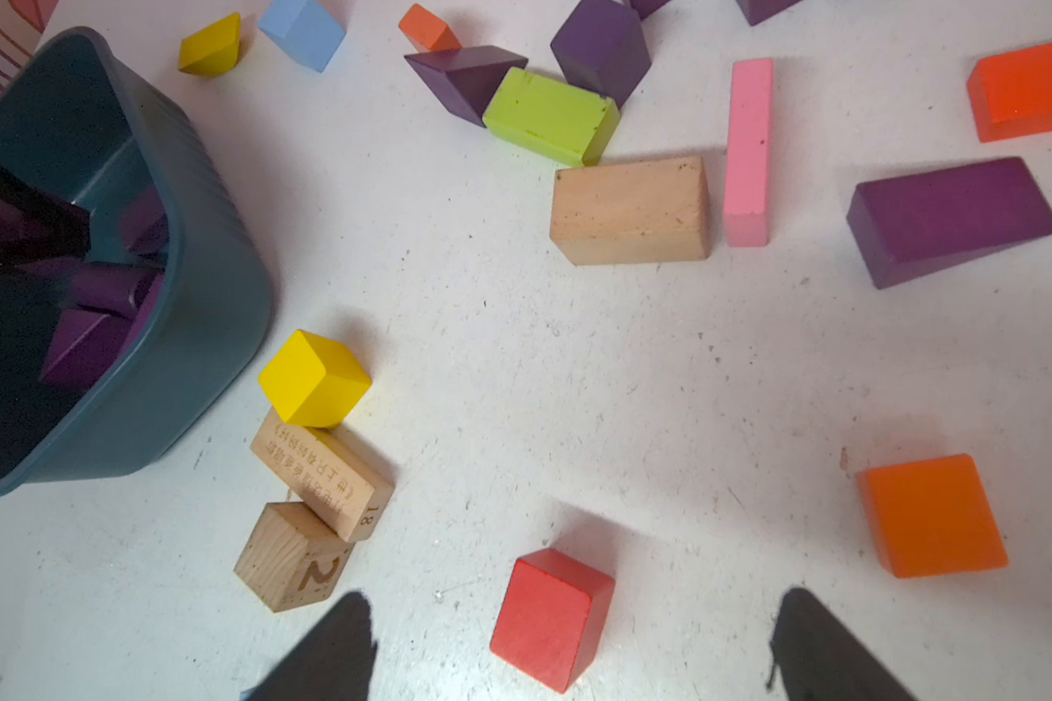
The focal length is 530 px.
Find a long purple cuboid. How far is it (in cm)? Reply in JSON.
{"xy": [928, 222], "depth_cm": 18.1}
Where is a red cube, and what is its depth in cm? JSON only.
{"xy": [547, 630], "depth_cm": 17.9}
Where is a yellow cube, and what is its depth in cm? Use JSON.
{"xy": [315, 380], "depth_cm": 24.0}
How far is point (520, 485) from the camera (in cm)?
22.7
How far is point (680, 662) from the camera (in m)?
0.190
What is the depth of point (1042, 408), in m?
0.173
